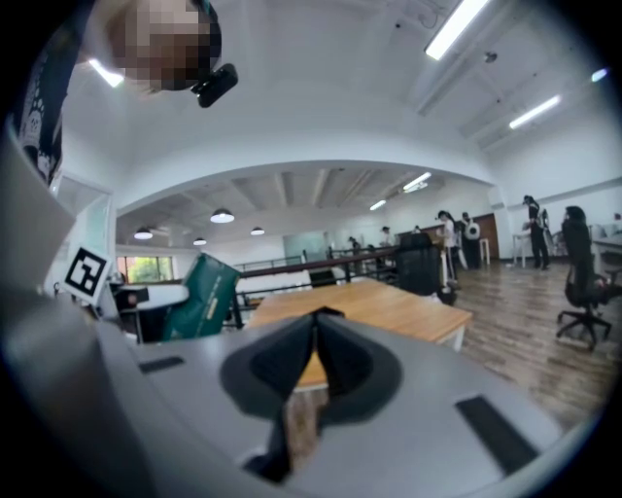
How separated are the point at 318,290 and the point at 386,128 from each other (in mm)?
2519

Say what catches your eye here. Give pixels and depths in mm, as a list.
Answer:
- wooden desk [389, 301]: 785 mm

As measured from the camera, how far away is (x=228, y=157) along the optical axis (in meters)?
1.50

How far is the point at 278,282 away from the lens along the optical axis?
21.735ft

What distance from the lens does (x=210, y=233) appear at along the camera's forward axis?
20.920 ft

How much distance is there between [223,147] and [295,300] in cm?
201.3

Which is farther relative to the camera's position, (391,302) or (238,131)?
(238,131)

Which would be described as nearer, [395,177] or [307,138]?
[307,138]

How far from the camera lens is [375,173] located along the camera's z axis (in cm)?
443.8

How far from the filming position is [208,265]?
20.4cm

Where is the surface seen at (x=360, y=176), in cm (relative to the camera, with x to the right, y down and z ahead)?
(155.5, -231.7, 467.9)

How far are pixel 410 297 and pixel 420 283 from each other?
74.9 centimetres

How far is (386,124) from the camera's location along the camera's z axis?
1.82 m

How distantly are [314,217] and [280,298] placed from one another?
19.544ft

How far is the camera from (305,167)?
1729 mm

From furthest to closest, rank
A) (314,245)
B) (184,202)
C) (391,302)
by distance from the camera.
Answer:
(314,245)
(184,202)
(391,302)

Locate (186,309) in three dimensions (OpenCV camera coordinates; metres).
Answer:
(-0.172, 0.089, 0.149)

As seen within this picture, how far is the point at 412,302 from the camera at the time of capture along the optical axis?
69.7cm
